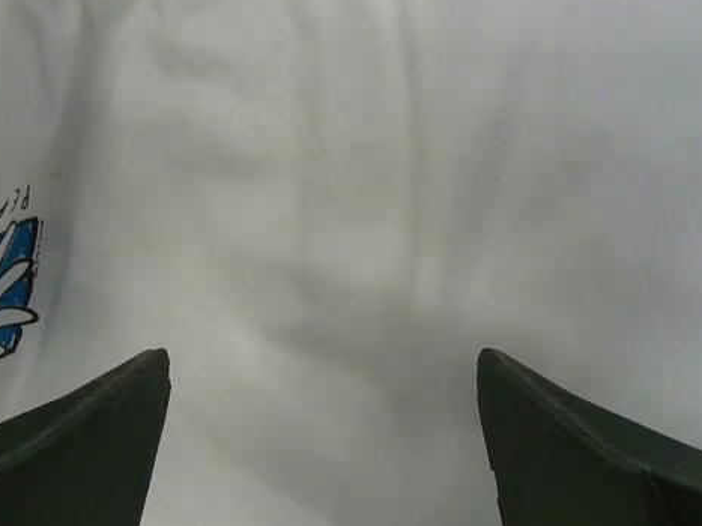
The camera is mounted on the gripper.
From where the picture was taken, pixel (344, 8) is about 180 mm away.
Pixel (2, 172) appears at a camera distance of 200 mm.
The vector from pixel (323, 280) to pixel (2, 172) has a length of 118 mm.
